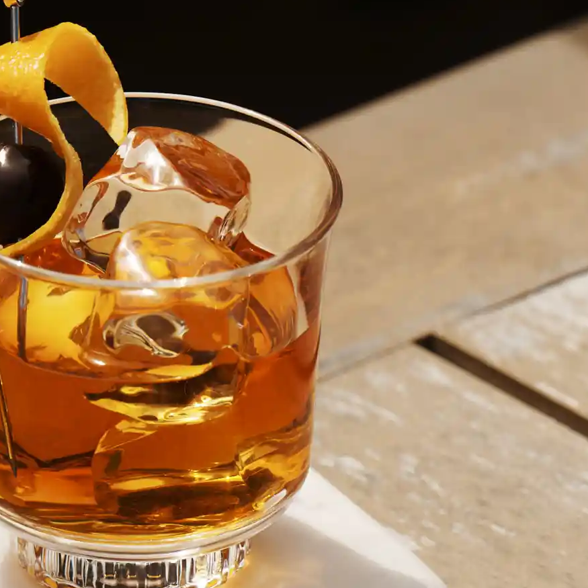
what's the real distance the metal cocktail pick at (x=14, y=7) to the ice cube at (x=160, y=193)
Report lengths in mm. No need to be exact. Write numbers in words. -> Fifty-one millimetres
